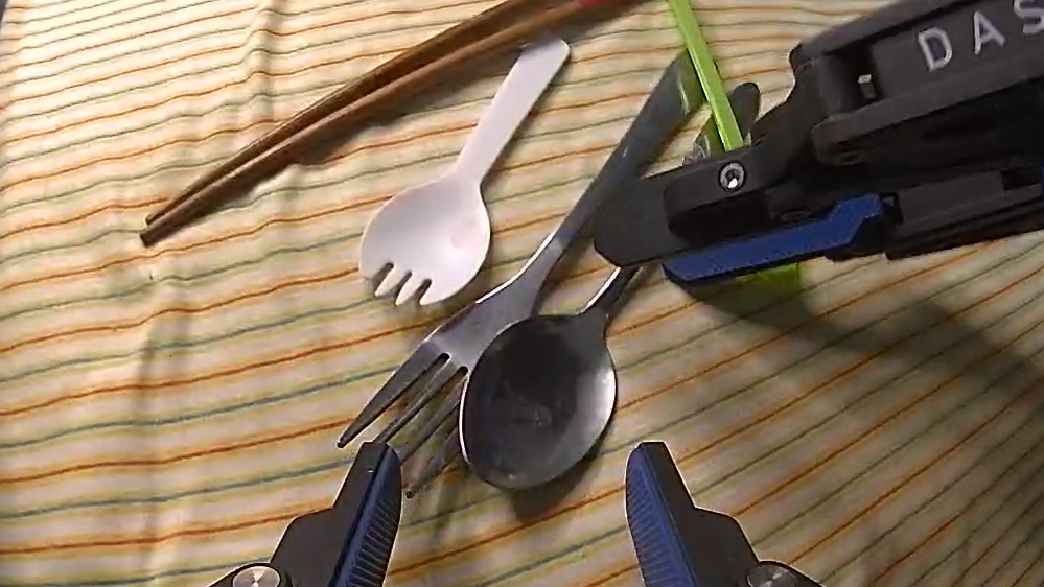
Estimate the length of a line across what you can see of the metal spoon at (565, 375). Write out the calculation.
Physical size ≈ 3.4 cm
Endpoints: (480, 357), (616, 386)
Size in pixels = √((616 - 480)² + (386 - 357)²) = 139 px
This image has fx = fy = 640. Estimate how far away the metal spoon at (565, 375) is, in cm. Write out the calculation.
Distance = focal length × physical size / size in pixels = 640 × 3.4 / 139 = 15.7 cm
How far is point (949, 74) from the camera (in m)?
0.069
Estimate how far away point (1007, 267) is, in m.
0.192
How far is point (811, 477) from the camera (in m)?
0.151
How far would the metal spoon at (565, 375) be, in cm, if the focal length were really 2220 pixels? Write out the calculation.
Distance = focal length × physical size / size in pixels = 2220 × 3.4 / 139 = 54.3 cm
